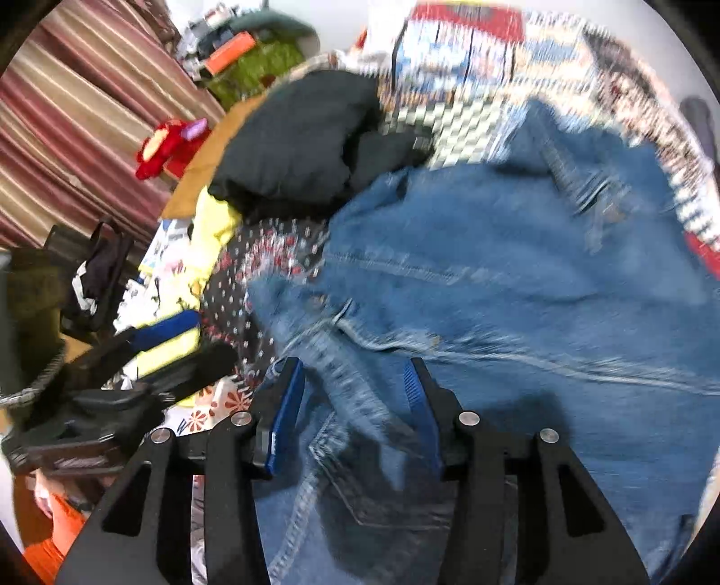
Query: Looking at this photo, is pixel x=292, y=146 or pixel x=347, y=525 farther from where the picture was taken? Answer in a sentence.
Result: Comparing how far pixel x=292, y=146 and pixel x=347, y=525 are from the camera, the farther is pixel x=292, y=146.
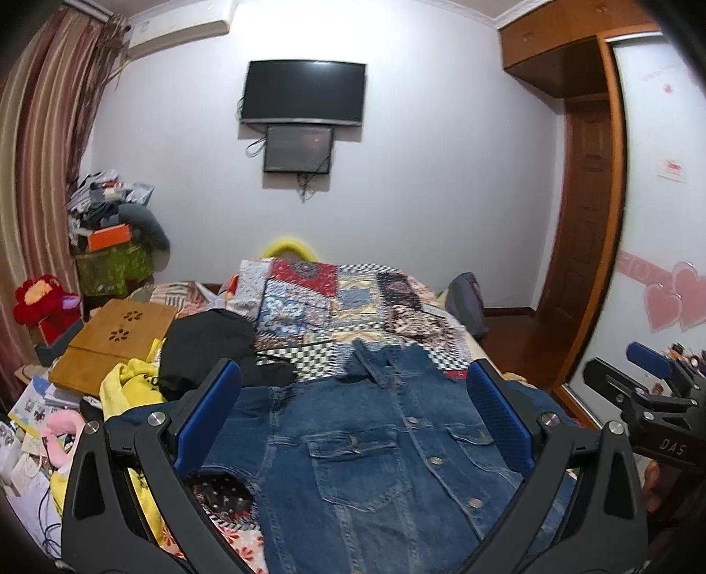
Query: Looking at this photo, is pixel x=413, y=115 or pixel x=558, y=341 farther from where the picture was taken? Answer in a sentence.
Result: Comparing how far pixel x=413, y=115 and pixel x=558, y=341 are from the camera, the farther is pixel x=558, y=341.
